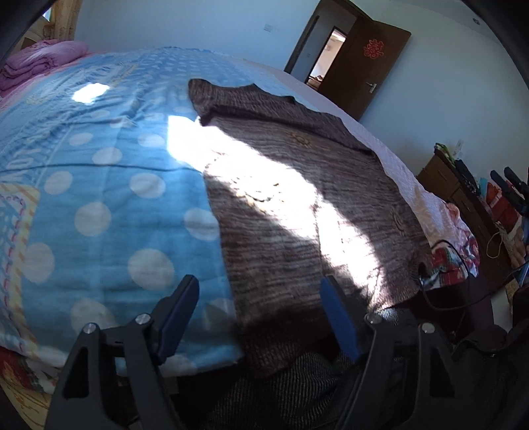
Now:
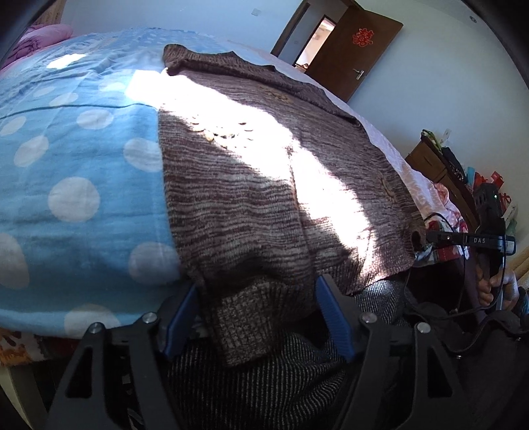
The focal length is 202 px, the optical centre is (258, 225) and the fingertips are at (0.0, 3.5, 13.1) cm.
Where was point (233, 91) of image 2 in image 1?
[263, 143]
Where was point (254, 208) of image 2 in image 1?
[288, 265]
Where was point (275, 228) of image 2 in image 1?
[303, 280]
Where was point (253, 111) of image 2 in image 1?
[282, 169]
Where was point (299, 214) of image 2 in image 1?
[322, 266]
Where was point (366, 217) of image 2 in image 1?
[377, 258]
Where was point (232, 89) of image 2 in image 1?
[262, 141]
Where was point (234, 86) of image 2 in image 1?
[263, 137]
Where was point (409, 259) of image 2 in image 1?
[414, 287]
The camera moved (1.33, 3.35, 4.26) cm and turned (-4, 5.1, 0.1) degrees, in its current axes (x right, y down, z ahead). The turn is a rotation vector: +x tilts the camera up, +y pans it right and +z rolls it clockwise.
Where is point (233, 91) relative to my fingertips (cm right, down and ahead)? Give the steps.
Same point in image 1: (263, 143)
Lens distortion: too large to triangulate
Depth by eye: about 20.1 cm
Right of the camera: about -3.0 cm
Down from the camera: about -16.0 cm
Offset = (right, down, depth) - fingertips = (-3.0, -16.0, 20.1) - (0.0, 3.5, 13.1) = (-3.0, -19.5, 7.0) cm
Between the fingers? no
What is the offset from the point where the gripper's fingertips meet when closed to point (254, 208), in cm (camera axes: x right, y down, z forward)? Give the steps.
Same point in image 1: (288, 265)
Lens distortion: small
Corrected for the turn = (288, 265) rotated by (4, -5.1, -0.1) degrees = (270, 250)
Shift in y = 250 - 208 = 42 px
Pixels from centre = 250 - 225 = 25 px
Depth = (focal length * move down - pixels from centre * move ahead) / shift = (202 * 3.35 - 25 * 4.26) / 42 = (676.7 - 106.5) / 42 = 570.2 / 42 = 13.6 cm
Right of the camera = (x - centre x) * depth / focal length = (254 - 258) * 13.6 / 202 = -0.3 cm
Down from the camera = (y - centre y) * depth / focal length = (208 - 225) * 13.6 / 202 = -1.1 cm
Offset = (right, down, depth) - fingertips = (-0.3, -1.1, 13.6) - (0.0, 3.5, 13.1) = (-0.3, -4.6, 0.5) cm
Between the fingers? no
